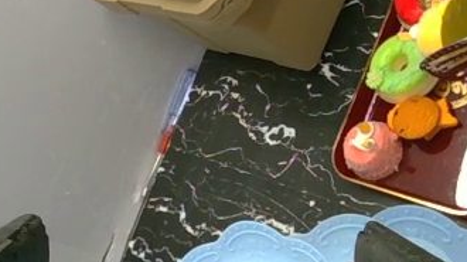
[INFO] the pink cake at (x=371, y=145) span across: 55 mm
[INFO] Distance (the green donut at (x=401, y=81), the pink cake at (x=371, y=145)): 65 mm
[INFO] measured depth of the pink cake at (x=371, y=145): 563 mm
